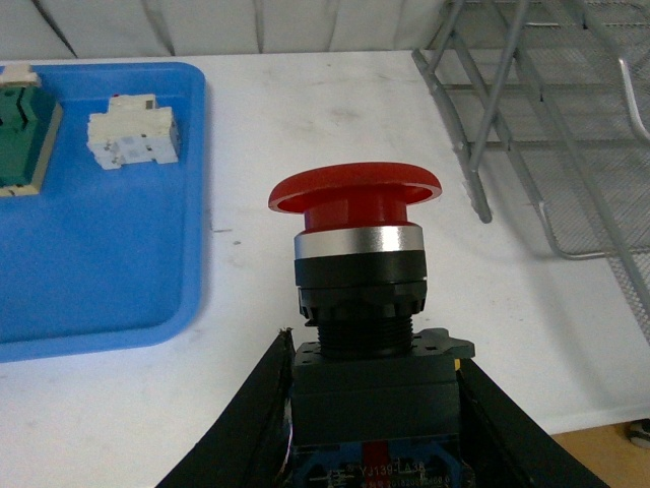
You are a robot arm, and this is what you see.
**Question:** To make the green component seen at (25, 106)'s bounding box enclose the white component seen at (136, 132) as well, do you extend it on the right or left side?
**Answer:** right

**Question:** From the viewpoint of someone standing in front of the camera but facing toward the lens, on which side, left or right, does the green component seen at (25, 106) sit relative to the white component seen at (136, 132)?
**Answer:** right

